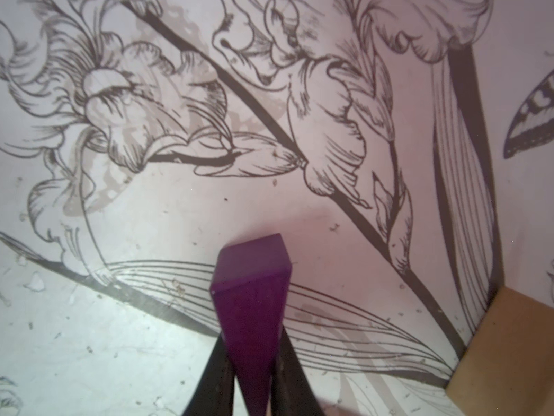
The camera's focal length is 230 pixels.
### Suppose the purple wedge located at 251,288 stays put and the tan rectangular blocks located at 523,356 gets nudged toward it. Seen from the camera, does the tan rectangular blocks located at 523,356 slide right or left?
left

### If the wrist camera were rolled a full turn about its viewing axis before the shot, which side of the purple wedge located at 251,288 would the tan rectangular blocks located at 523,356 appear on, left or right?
right

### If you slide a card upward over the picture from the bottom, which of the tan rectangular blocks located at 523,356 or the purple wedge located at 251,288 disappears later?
the purple wedge

